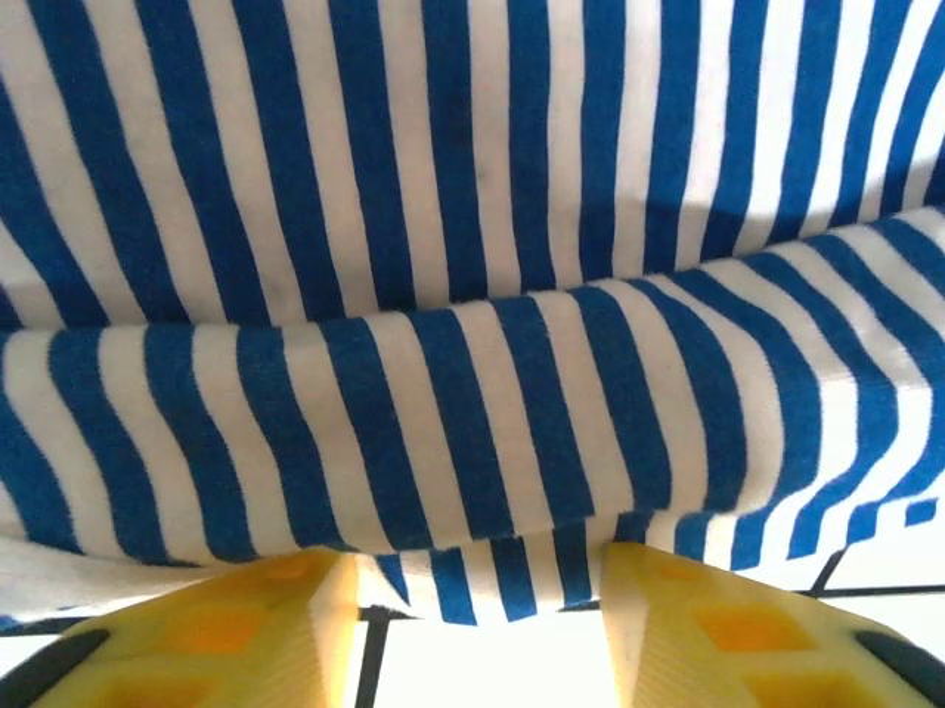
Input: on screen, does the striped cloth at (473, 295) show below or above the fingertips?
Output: The striped cloth at (473, 295) appears above the fingertips in the photo.
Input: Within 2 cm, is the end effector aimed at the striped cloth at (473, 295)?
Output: no
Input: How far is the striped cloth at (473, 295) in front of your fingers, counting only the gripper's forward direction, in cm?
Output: About 1.1 cm, forward only.
